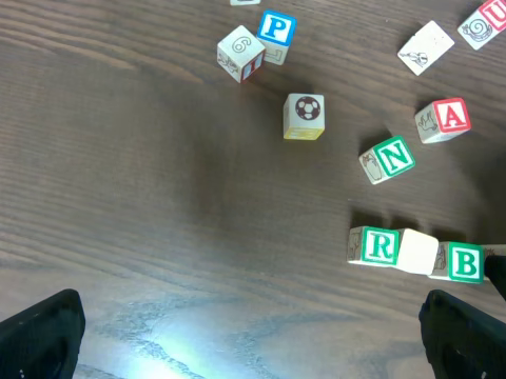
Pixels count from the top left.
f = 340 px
Would the gripper have to move left or right to meet the blue-lettered cube at (278, 24)?
right
left/right distance from the fingertips to the block at (240, 51)
7 mm to the left
how far till the fingertips are even with the blue-lettered cube at (278, 24)
259 mm
Robot, how far forward along the approach axis is the block at (240, 51) from your fingertips?
240 mm
